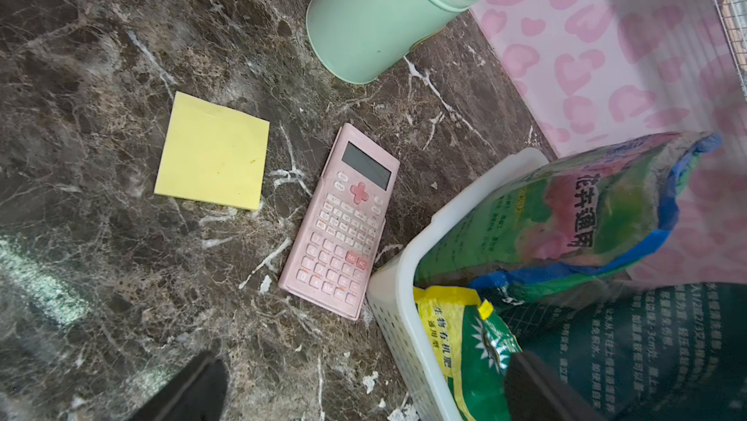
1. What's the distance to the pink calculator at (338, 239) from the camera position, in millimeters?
Around 309 mm.
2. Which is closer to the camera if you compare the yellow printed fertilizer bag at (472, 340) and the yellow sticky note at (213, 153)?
That's the yellow printed fertilizer bag.
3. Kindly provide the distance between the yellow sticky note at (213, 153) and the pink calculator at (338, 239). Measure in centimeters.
About 12.5 cm apart.
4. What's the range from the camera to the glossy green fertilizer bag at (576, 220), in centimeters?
21.0 cm, roughly.
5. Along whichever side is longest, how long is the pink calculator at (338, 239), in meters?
Roughly 0.158 m at its longest.
